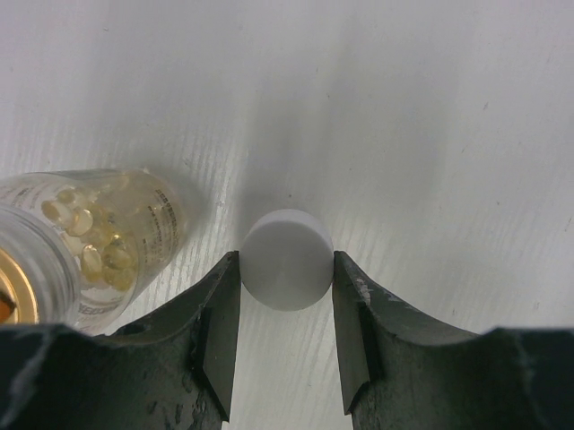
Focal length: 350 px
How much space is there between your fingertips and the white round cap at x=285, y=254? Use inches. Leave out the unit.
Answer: 0.6
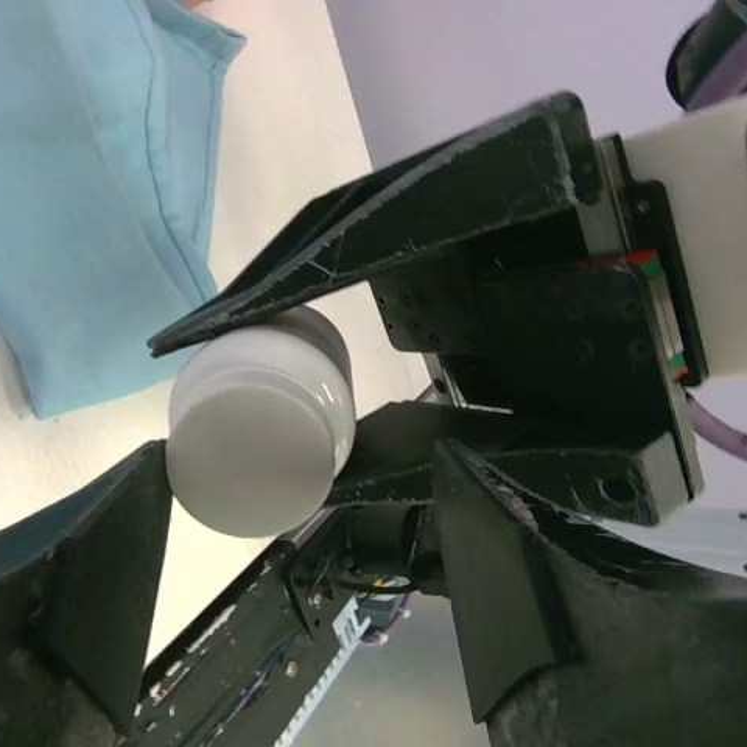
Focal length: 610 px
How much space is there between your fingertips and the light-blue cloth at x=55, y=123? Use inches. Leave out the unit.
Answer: 9.9
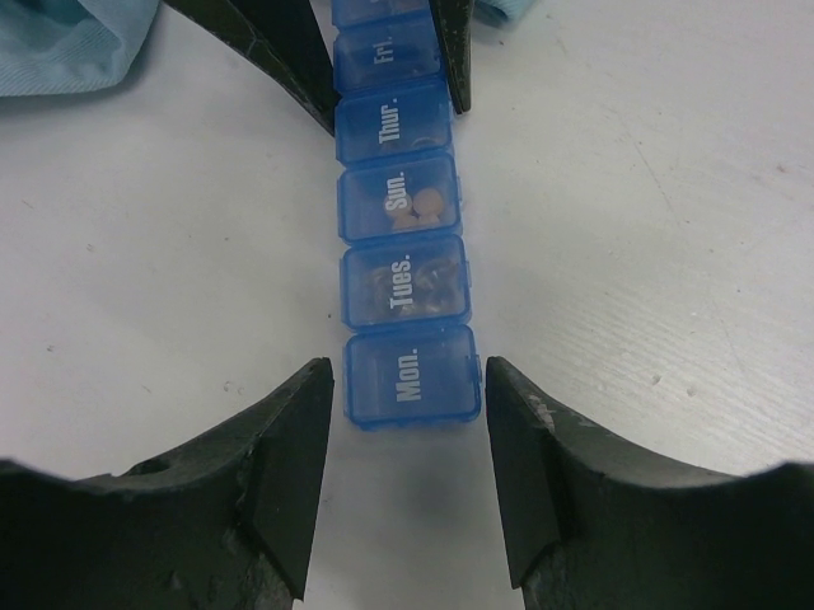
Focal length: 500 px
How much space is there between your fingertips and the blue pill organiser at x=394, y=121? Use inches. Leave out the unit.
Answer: 3.3
